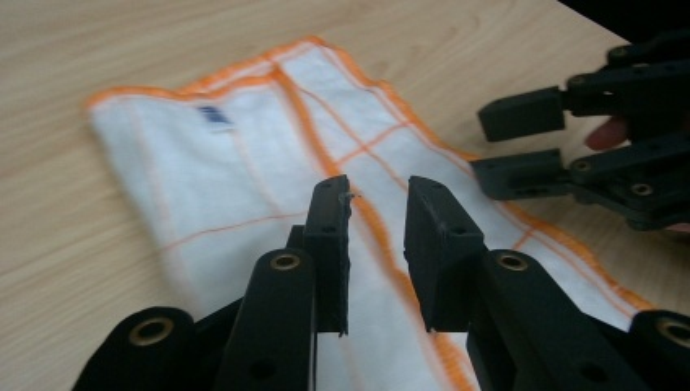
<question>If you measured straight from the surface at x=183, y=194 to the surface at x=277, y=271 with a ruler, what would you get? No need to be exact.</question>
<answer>5 inches</answer>
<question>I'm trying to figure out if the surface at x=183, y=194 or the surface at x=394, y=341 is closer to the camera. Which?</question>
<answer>the surface at x=394, y=341</answer>
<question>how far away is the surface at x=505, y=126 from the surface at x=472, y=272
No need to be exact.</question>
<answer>6 inches</answer>
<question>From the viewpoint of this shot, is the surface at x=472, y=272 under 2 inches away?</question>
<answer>no</answer>
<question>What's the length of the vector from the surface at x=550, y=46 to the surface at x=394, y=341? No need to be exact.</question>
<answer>11 inches</answer>
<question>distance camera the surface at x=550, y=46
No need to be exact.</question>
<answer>12 inches</answer>
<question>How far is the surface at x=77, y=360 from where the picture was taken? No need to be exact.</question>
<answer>5 inches</answer>
